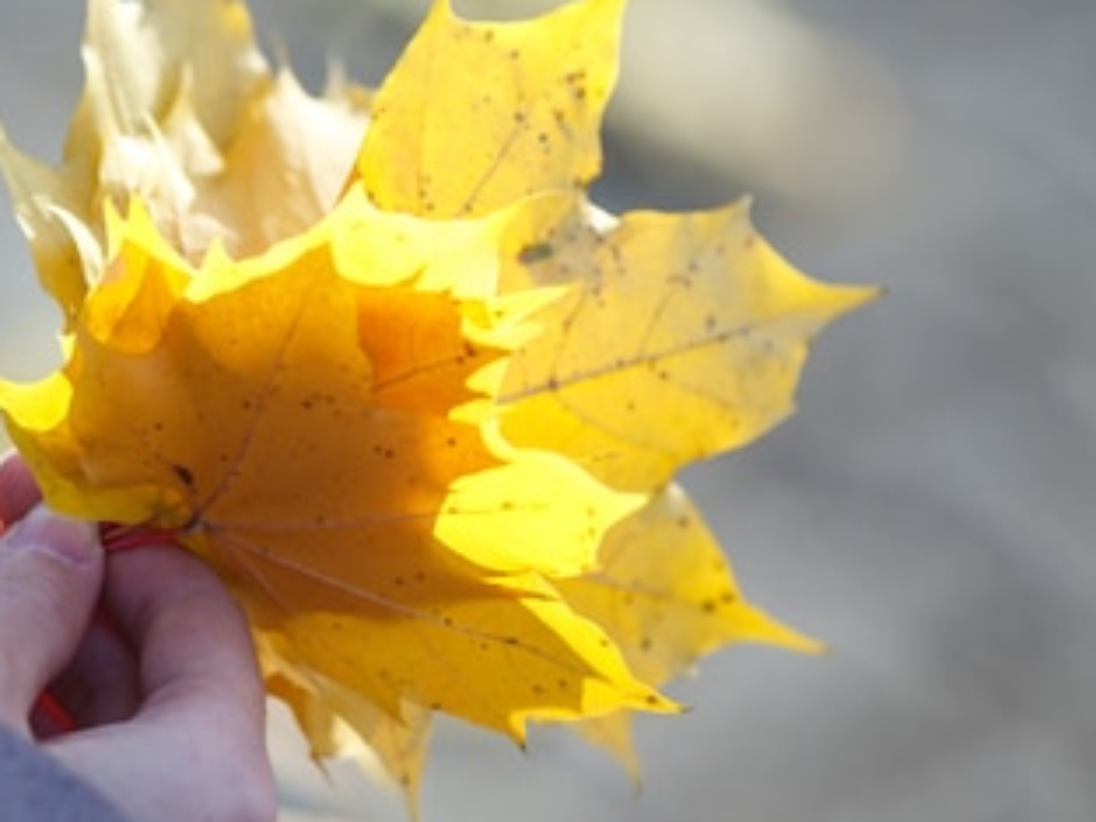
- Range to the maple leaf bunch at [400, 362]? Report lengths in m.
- About 0.646 metres.
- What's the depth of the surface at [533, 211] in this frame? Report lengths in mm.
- Depth: 695 millimetres.
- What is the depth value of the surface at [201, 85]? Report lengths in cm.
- Depth: 72.8 centimetres.
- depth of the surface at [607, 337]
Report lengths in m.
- Maybe 0.698 metres.
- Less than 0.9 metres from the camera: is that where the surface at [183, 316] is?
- Yes.
